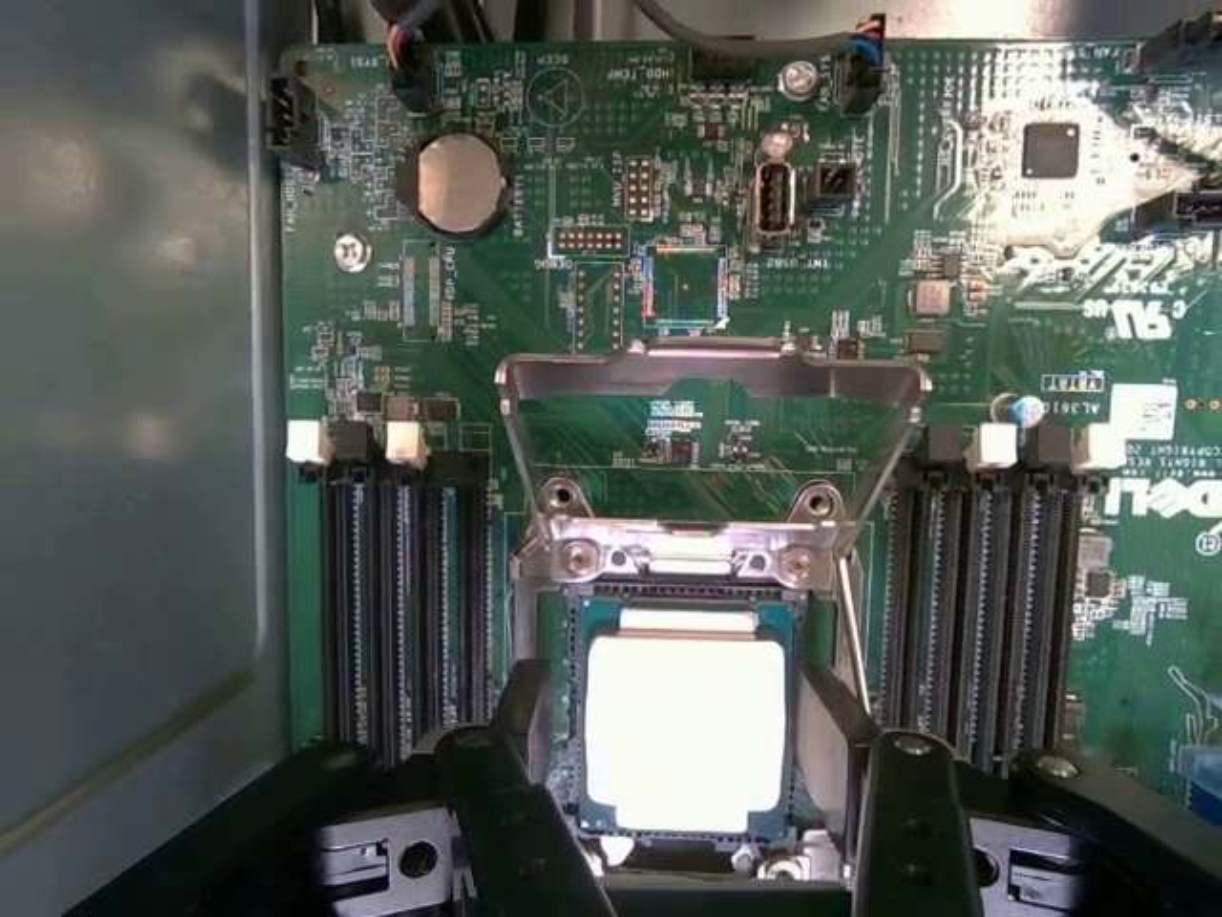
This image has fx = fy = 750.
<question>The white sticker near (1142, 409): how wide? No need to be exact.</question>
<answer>About 13 mm</answer>
